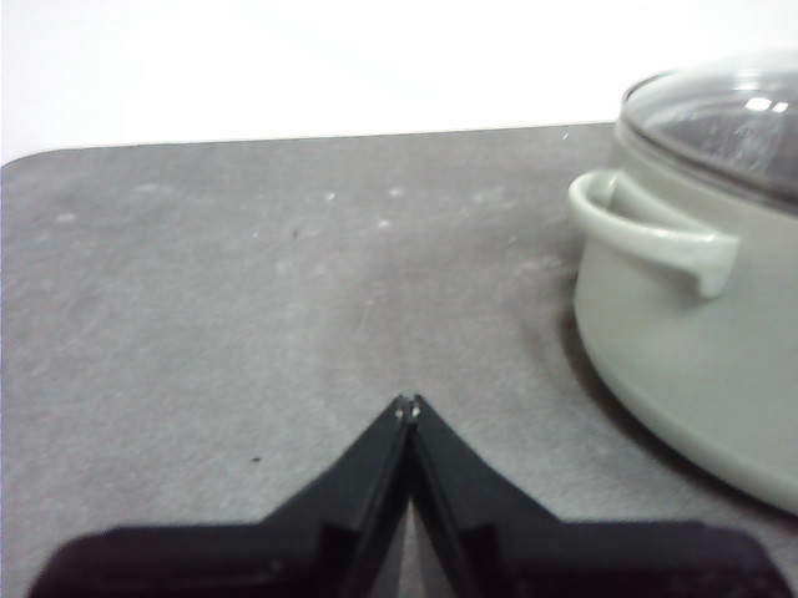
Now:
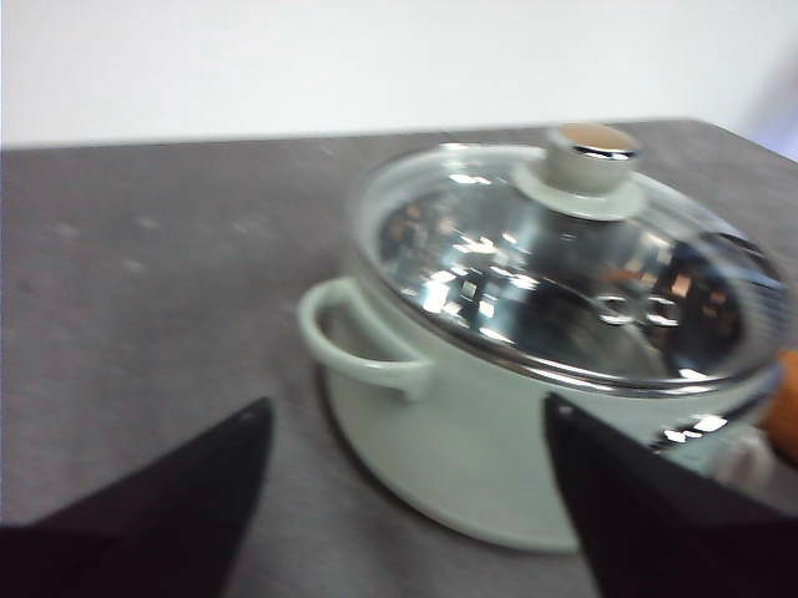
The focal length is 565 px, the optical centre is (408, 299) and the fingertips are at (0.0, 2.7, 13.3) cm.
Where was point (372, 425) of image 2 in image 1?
[639, 344]
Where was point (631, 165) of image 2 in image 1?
out of view
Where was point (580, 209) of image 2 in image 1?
out of view
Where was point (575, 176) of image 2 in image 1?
out of view
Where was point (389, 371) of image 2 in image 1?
[681, 244]
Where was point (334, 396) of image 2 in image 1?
[587, 326]
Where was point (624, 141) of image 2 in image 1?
out of view
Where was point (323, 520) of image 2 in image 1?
[575, 461]
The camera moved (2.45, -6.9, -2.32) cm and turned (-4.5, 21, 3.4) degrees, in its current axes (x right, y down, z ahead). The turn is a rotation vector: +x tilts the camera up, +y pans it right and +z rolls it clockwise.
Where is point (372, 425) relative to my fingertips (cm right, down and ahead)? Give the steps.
Match in image 1: (639, 344)
Lens distortion: small
Without the rotation = (639, 344) rotated by (4.5, -21, -3.4) degrees = (421, 291)
Parallax in y = 291 - 425 = -134 px
Pixels from centre = 291 - 299 = -8 px
Depth = (focal length * move down - pixels from centre * move ahead) / parallax = (565 * (-6.9) - (-8) * (-2.32)) / (-134) = (-3898.5 - 18.56) / (-134) = -3917.06 / (-134) = 29.2 cm
Right of the camera = (x - centre x) * depth / focal length = (372 - 408) * 29.2 / 565 = -1.9 cm
Down from the camera = (y - centre y) * depth / focal length = (425 - 299) * 29.2 / 565 = 6.5 cm
Offset = (right, down, depth) - fingertips = (-1.9, 6.5, 29.2) - (0.0, 2.7, 13.3) = (-1.9, 3.8, 15.9) cm
If I closed now, would that point be between the fingertips? no
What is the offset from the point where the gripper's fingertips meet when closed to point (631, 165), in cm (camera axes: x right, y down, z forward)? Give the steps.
Match in image 1: out of view, so can't triangulate
Depth by eye ~ 27.4 cm
Right of the camera = (x - centre x) * depth / focal length = (631 - 408) * 27.4 / 565 = 10.8 cm
Down from the camera = (y - centre y) * depth / focal length = (165 - 299) * 27.4 / 565 = -6.5 cm
Offset = (right, down, depth) - fingertips = (10.8, -6.5, 27.4) - (0.0, 2.7, 13.3) = (10.8, -9.2, 14.1) cm
If I closed now, would that point be between the fingertips? no
